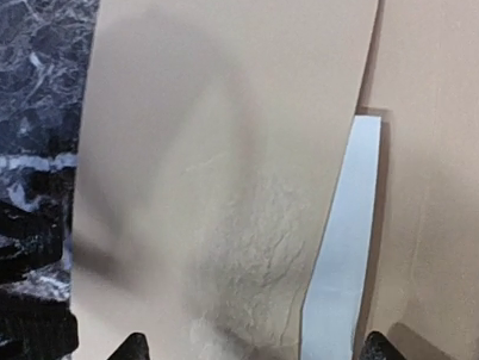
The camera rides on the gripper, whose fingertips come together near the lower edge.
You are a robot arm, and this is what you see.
(1) You're looking through the wrist camera. How would you move to aim straight at the envelope @ (244, 43)? Answer in cm. Answer in JSON. Count right and down as positive.
Solution: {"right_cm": -0.3, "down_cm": -6.5}
(2) Quick check: fingertips to the envelope @ (244, 43), along the approach axis, how far? Answer in cm. Answer in JSON.
Solution: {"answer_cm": 5.3}
